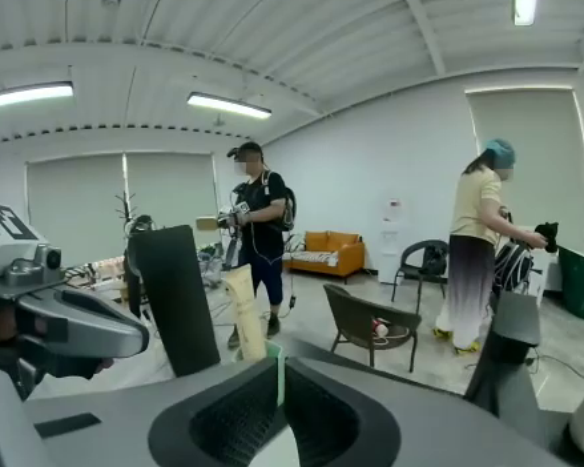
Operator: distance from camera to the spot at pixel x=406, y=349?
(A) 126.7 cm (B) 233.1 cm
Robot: A
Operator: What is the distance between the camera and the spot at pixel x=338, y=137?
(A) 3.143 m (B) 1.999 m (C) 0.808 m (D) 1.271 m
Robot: A
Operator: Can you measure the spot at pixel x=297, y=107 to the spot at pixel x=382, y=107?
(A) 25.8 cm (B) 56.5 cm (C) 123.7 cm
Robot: C
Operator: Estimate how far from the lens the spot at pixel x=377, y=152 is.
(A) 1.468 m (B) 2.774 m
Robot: B
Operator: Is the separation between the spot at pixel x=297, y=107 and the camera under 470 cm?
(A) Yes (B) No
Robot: A
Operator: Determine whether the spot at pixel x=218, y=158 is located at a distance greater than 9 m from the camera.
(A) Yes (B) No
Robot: B
